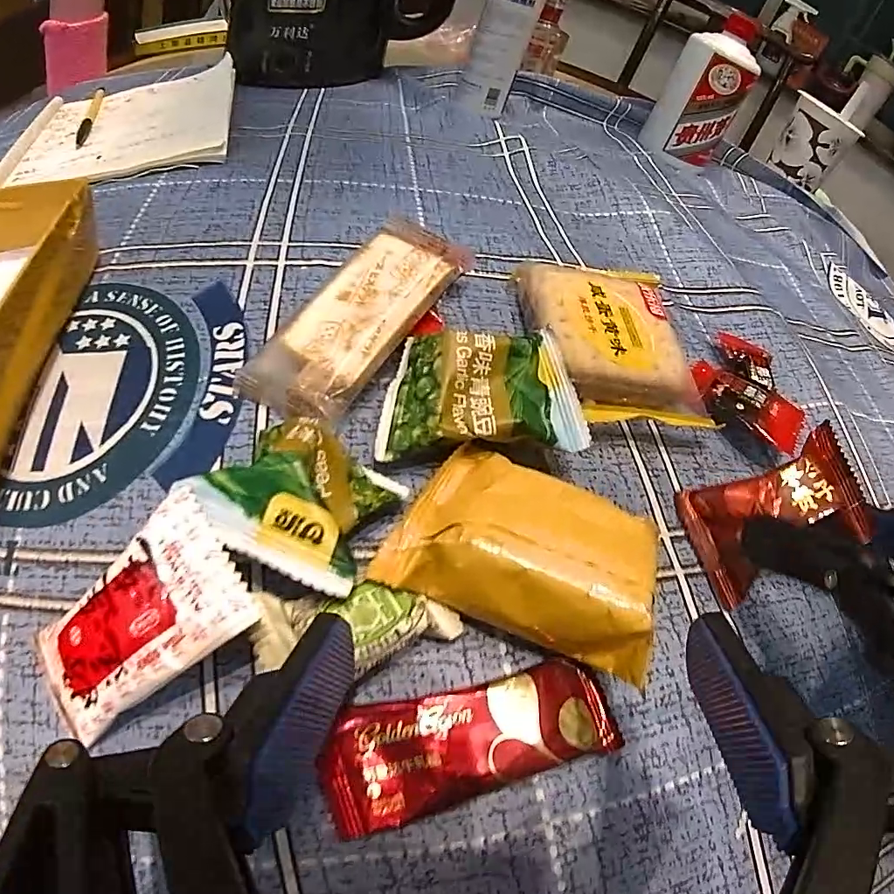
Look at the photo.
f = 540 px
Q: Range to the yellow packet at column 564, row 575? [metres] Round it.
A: Maybe 0.13 metres.
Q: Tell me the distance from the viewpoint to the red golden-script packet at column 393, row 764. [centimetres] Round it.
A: Estimated at 12 centimetres.
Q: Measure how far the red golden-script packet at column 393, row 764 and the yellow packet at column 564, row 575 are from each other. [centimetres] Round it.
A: Roughly 6 centimetres in a straight line.
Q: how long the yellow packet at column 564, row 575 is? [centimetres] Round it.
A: around 7 centimetres
